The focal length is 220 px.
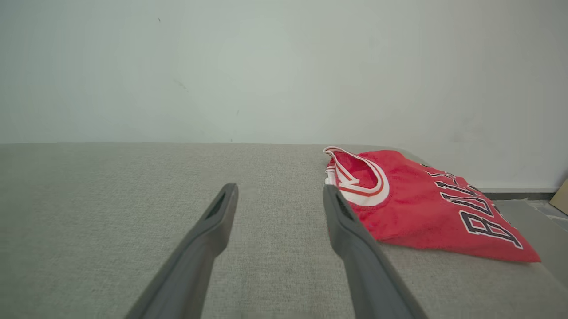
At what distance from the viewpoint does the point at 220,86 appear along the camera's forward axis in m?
0.635

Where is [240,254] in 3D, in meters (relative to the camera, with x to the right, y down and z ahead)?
(-0.040, 0.092, 0.206)

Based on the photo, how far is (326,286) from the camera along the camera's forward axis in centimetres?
18.7

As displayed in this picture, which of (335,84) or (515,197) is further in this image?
(515,197)

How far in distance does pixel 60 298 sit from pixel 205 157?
243 millimetres

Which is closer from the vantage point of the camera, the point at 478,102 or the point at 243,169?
the point at 243,169

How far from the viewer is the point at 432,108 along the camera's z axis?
26.08 inches

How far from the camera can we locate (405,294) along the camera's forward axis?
0.057 m

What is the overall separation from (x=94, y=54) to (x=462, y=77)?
1.054 m

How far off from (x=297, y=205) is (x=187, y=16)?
0.571m

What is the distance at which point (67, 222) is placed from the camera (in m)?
0.241

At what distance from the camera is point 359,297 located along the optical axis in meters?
0.067

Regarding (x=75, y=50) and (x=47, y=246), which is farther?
(x=75, y=50)

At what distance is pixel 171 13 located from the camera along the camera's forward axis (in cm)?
54.8

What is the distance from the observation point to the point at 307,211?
0.870 ft

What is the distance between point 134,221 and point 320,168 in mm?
263

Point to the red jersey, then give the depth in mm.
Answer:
[421,208], 231 mm

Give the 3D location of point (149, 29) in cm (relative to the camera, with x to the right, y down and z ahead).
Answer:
(-35.2, -34.1, 56.3)
